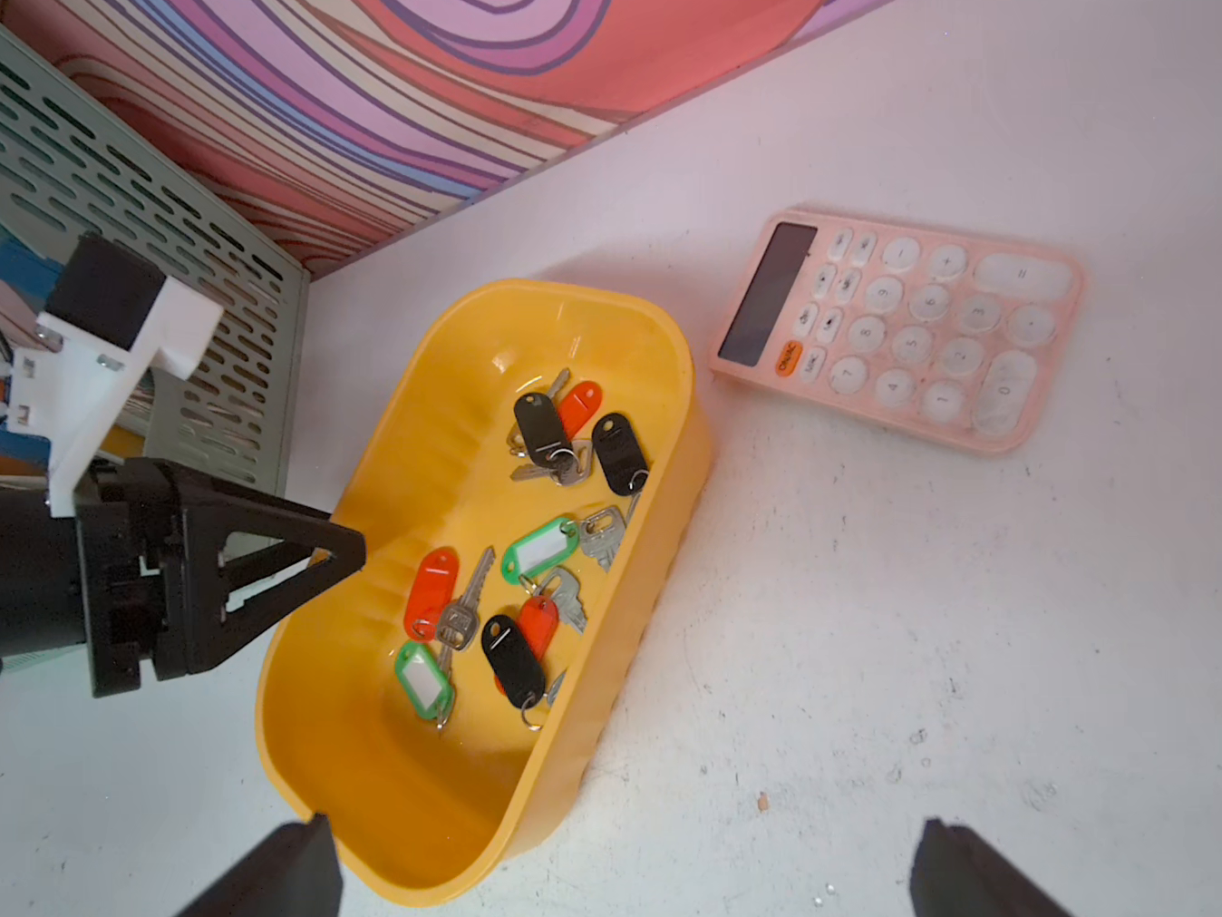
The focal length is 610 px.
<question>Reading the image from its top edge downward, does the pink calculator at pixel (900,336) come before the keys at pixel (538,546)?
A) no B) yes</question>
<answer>B)</answer>
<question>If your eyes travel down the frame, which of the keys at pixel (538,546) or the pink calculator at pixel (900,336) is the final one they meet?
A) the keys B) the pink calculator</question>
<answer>A)</answer>
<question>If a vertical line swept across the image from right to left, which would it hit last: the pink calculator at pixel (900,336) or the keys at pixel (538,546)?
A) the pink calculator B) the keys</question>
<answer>B)</answer>
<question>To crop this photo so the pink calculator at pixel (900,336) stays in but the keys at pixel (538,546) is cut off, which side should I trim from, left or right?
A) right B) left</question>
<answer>B)</answer>
